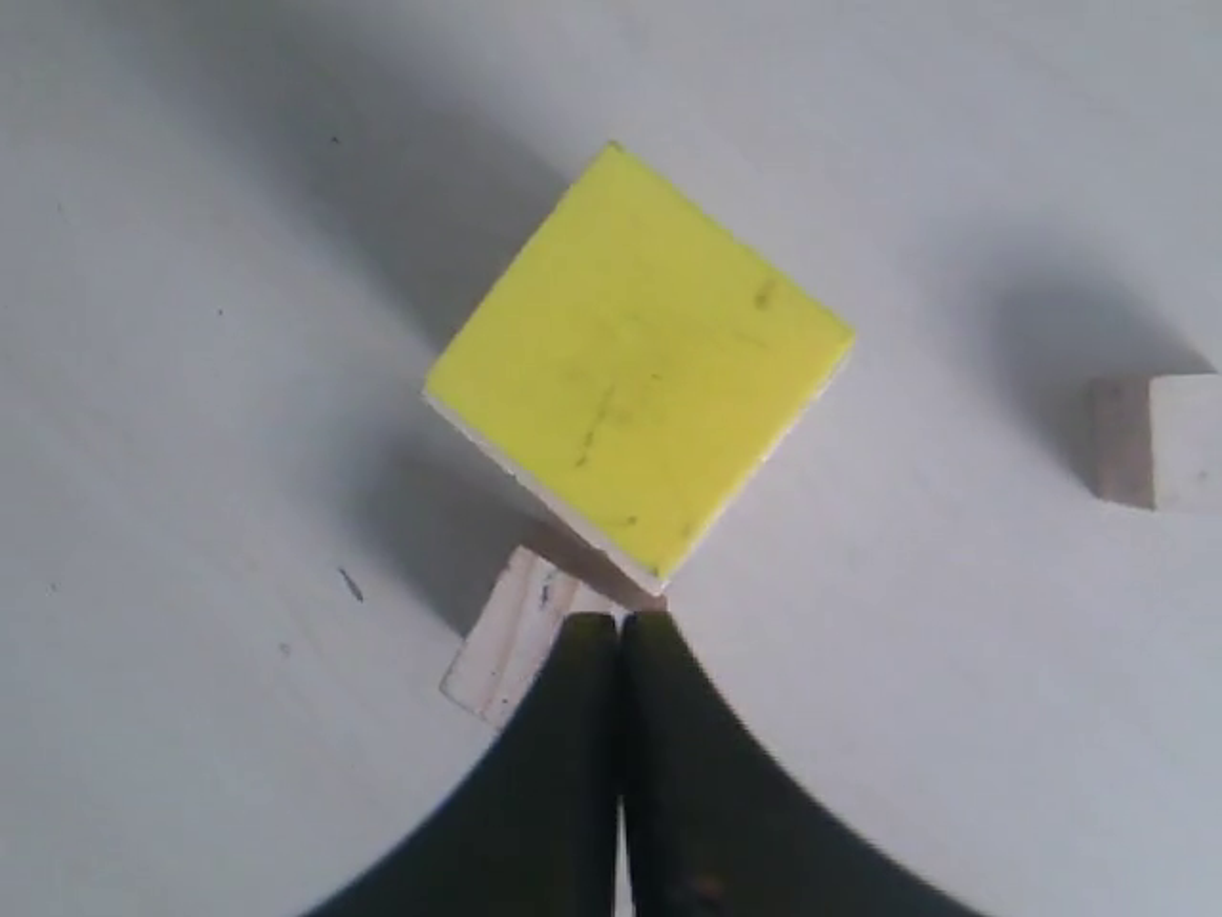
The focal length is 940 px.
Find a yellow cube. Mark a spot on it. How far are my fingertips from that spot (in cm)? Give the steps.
Where the fingertips would meet: pixel (620, 685), depth ≈ 12.0 cm
Yellow cube: pixel (638, 362), depth ≈ 17.7 cm
Ahead = object depth - fingertip depth = 17.7 - 12.0 = 5.7 cm
Right of the fingertips ≈ 0.4 cm
Down from the fingertips ≈ -4.5 cm
Straight-line distance = sqrt(ahead^2 + right^2 + down^2) = sqrt(5.7^2 + 0.4^2 + (-4.5)^2) = 7.3 cm
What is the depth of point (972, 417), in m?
0.309
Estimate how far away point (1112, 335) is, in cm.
30.5
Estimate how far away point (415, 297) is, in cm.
32.5
